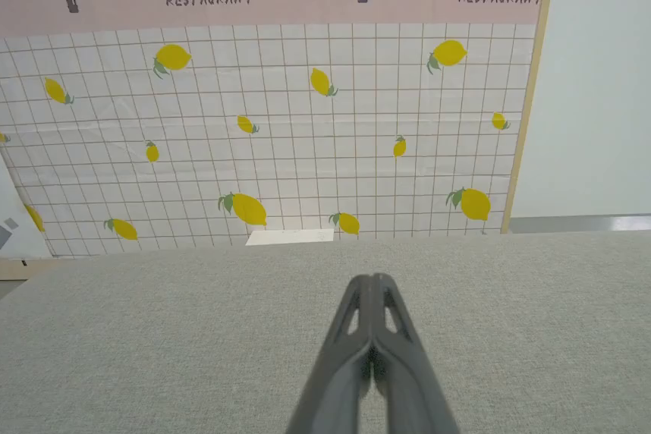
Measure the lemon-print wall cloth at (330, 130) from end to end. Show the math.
Actual size ≈ 127.6 cm
Opposite edges: (1, 148), (519, 120)
Apparent size = sqrt((519 - 1)^2 + (148 - 120)^2) = 519 px
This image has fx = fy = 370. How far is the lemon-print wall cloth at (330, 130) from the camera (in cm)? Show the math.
Distance from the camera = focal length * actual size / apparent size = 370 * 127.6 / 519 = 91.0 cm
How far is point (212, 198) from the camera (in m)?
0.979
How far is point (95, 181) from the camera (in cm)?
95.0
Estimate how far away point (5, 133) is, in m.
0.874
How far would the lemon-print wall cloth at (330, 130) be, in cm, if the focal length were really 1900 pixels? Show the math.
Distance from the camera = focal length * actual size / apparent size = 1900 * 127.6 / 519 = 467.1 cm
